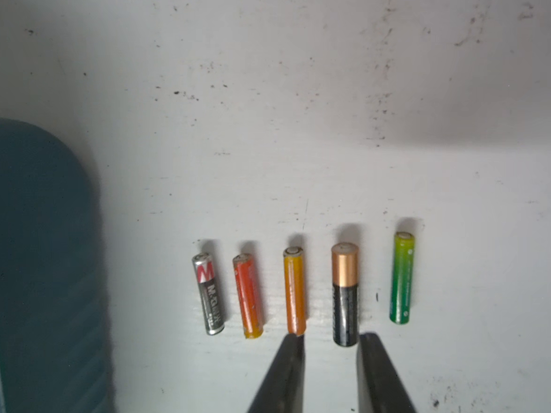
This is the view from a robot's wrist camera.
How much lateral travel brings the tool tip in line with the green battery at (x=405, y=242)? (in inches)
Answer: 1.6 in to the right.
Still short of the thin orange battery at (x=246, y=275) after the jaws advance 1 in straight ahead? True or false?
Answer: True.
so is the thin orange battery at (x=246, y=275) left of the tool tip or what
True or false?
Answer: True.
Looking down the gripper's axis, how far ahead of the tips is the green battery at (x=405, y=242)? (in inches)
Answer: 2.4 in.
Are the gripper fingertips closer than 1.2 in to the black-and-copper battery at (x=345, y=252)? True or false?
Answer: False.
